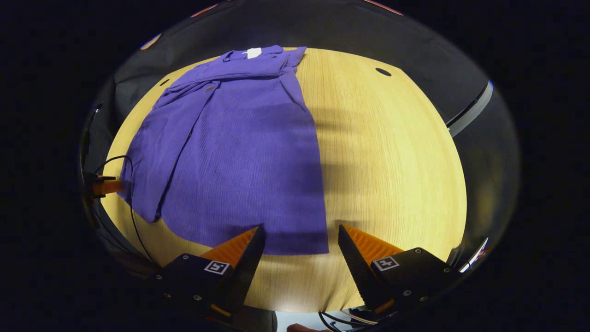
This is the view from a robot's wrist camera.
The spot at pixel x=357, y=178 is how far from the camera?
It's 16.8cm away.

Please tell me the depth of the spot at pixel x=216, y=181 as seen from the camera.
It's 15.2cm away.

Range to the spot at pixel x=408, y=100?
I'd say 24.5cm.

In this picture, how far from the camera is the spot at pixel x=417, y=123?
Maybe 21.4cm.

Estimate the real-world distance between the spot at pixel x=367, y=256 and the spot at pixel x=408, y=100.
I'd say 38.9cm.

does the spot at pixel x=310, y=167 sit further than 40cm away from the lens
No

